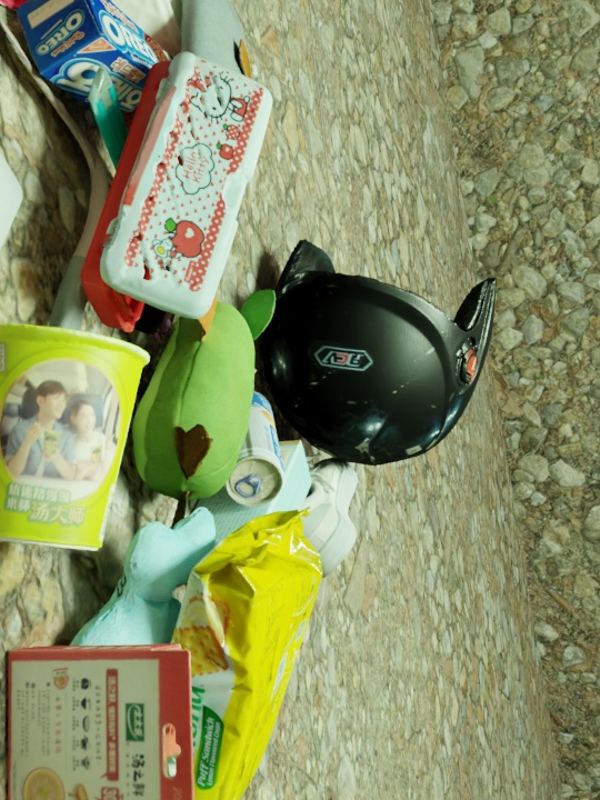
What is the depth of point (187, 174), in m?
0.673
